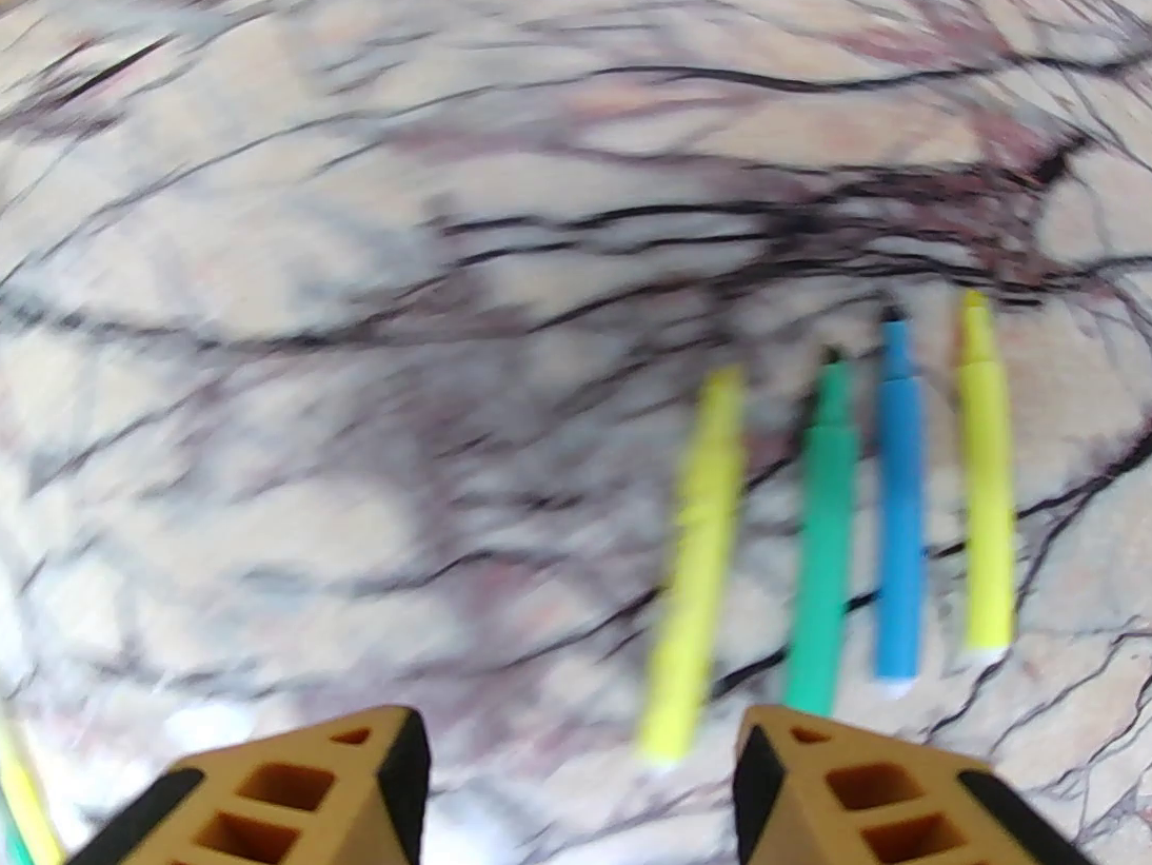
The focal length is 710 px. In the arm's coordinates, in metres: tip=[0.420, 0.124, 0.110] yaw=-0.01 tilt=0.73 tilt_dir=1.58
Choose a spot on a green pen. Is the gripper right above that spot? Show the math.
Green pen: at (832, 436)
Where the gripper would land: (600, 597)
Error right in the image ≈ 0.068 m
Error up in the image ≈ 0.045 m
Image right, in the arm's axes = (cos(yaw), sin(yaw)) = (cos(-0.01), sin(-0.01)) = (1.000, -0.010)
Image up, in the arm's axes = (-sin(yaw), cos(yaw)) = (0.010, 1.000)
Move = error right × image right + error up × image up = 0.068 × (1.000, -0.010) + 0.045 × (0.010, 1.000) = (0.068, 0.044) m
New position = tip + move = (0.420, 0.124) + (0.068, 0.044) = (0.488, 0.168) m
Length of the move = √(0.068² + 0.044²) = 0.081 m
Lined up (within 0.02 m)? 0.081 ≥ 0.02, so no
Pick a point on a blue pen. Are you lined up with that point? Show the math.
Blue pen: at (897, 395)
Where the gripper would land: (600, 597)
Error right in the image ≈ 0.091 m
Error up in the image ≈ 0.057 m
Image right, in the arm's axes = (cos(yaw), sin(yaw)) = (cos(-0.01), sin(-0.01)) = (1.000, -0.010)
Image up, in the arm's axes = (-sin(yaw), cos(yaw)) = (0.010, 1.000)
Move = error right × image right + error up × image up = 0.091 × (1.000, -0.010) + 0.057 × (0.010, 1.000) = (0.092, 0.056) m
New position = tip + move = (0.420, 0.124) + (0.092, 0.056) = (0.512, 0.180) m
Length of the move = √(0.092² + 0.056²) = 0.108 m
Lined up (within 0.02 m)? 0.108 ≥ 0.02, so no
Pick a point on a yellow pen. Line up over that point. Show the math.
Yellow pen: at (715, 458)
Where the gripper would land: (600, 597)
Error right in the image ≈ 0.033 m
Error up in the image ≈ 0.040 m
Image right, in the arm's axes = (cos(yaw), sin(yaw)) = (cos(-0.01), sin(-0.01)) = (1.000, -0.010)
Image up, in the arm's axes = (-sin(yaw), cos(yaw)) = (0.010, 1.000)
Move = error right × image right + error up × image up = 0.033 × (1.000, -0.010) + 0.040 × (0.010, 1.000) = (0.033, 0.040) m
New position = tip + move = (0.420, 0.124) + (0.033, 0.040) = (0.453, 0.164) m
Length of the move = √(0.033² + 0.040²) = 0.052 m
Lined up before moving (within 0.02 m)? 0.052 ≥ 0.02, so no
